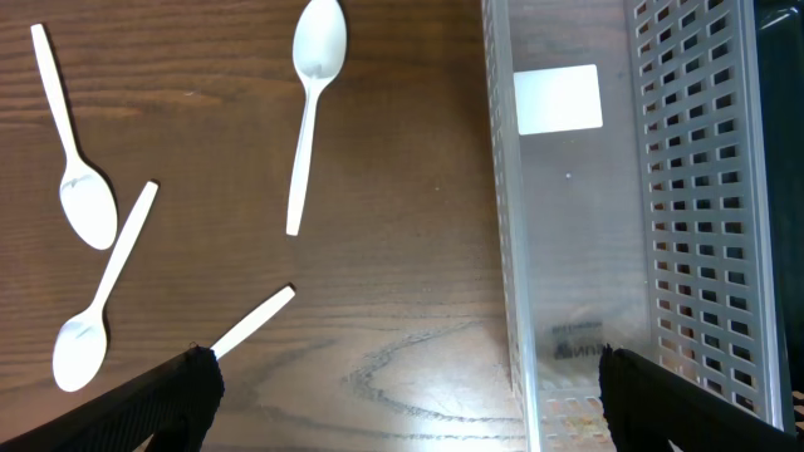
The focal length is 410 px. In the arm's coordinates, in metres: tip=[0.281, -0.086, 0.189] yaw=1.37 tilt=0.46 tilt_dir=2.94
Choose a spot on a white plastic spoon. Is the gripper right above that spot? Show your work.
White plastic spoon: at (79, 352)
Going straight down, the gripper lands at: (402, 276)
Gap right in the image ≈ -0.238 m
Gap up in the image ≈ -0.059 m
Image right, in the arm's axes = (cos(yaw), sin(yaw)) = (cos(1.37), sin(1.37)) = (0.199, 0.980)
Image up, in the arm's axes = (-sin(yaw), cos(yaw)) = (-0.980, 0.199)
Move = gap right × image right + gap up × image up = -0.238 × (0.199, 0.980) + (-0.059) × (-0.980, 0.199) = (0.010, -0.245) m
Target = tip + move = (0.281, -0.086) + (0.010, -0.245) = (0.291, -0.331) m
Length of the move = √(0.010² + (-0.245)²) = 0.245 m
Lined up (within 0.02 m)? 0.245 ≥ 0.02, so no
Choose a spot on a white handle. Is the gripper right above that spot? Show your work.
White handle: at (130, 232)
Going straight down, the gripper lands at: (402, 276)
Gap right in the image ≈ -0.202 m
Gap up in the image ≈ 0.029 m
Image right, in the arm's axes = (cos(yaw), sin(yaw)) = (cos(1.37), sin(1.37)) = (0.199, 0.980)
Image up, in the arm's axes = (-sin(yaw), cos(yaw)) = (-0.980, 0.199)
Move = gap right × image right + gap up × image up = -0.202 × (0.199, 0.980) + 0.029 × (-0.980, 0.199) = (-0.069, -0.192) m
Target = tip + move = (0.281, -0.086) + (-0.069, -0.192) = (0.212, -0.278) m
Length of the move = √((-0.069)² + (-0.192)²) = 0.204 m
Lined up (within 0.02 m)? 0.204 ≥ 0.02, so no
